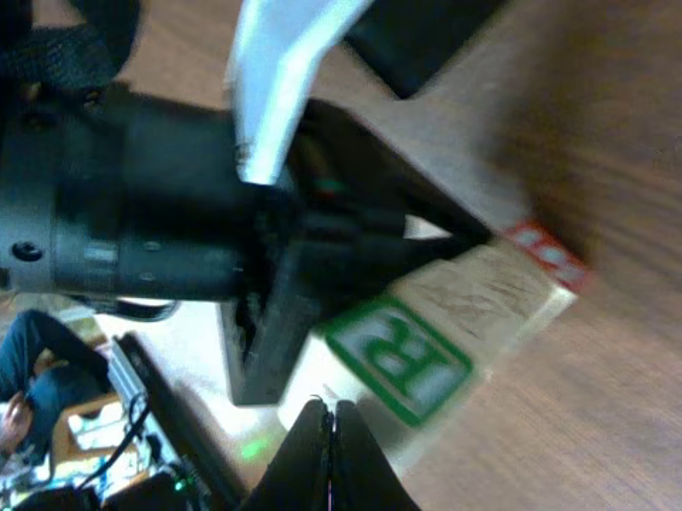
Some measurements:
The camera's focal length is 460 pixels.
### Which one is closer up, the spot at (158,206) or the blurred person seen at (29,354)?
That's the spot at (158,206).

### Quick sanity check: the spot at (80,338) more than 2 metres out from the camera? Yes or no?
no

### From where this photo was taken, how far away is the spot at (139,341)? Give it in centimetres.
49.2 centimetres.

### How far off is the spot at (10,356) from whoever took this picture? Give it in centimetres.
Its depth is about 136.5 centimetres.

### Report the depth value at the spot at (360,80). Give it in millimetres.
It's about 231 millimetres away.

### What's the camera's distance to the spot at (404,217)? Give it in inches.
4.4 inches or so.

